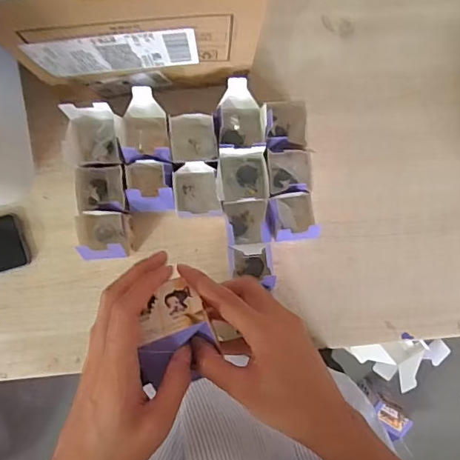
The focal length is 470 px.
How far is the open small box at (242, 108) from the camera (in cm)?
63.6
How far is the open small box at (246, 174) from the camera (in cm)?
64.5
